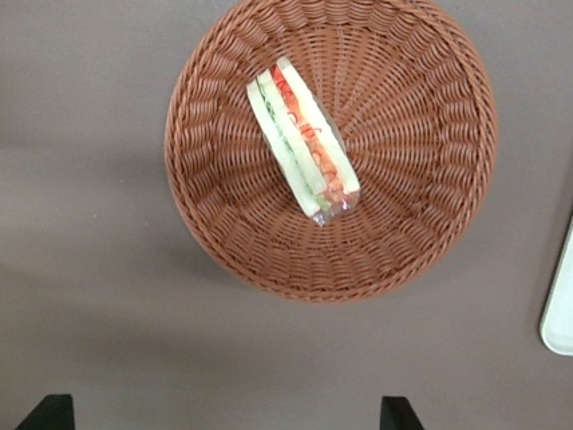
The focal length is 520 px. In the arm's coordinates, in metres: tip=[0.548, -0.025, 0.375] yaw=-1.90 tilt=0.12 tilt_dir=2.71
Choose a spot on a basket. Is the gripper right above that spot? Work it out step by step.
Basket: pixel (390, 63)
Where the gripper would land: (259, 185)
Offset right in the picture ≈ 0.122 m
Offset up in the picture ≈ 0.113 m
Picture right, in the arm's axes = (cos(yaw), sin(yaw)) = (cos(-1.90), sin(-1.90)) = (-0.323, -0.946)
Picture up, in the arm's axes = (-sin(yaw), cos(yaw)) = (0.946, -0.323)
Move = offset right × picture right + offset up × picture up = 0.122 × (-0.323, -0.946) + 0.113 × (0.946, -0.323) = (0.067, -0.152) m
New position = tip + move = (0.548, -0.025) + (0.067, -0.152) = (0.615, -0.177) m
Length of the move = √(0.067² + (-0.152)²) = 0.166 m
Lined up (within 0.02 m)? 0.166 ≥ 0.02, so no
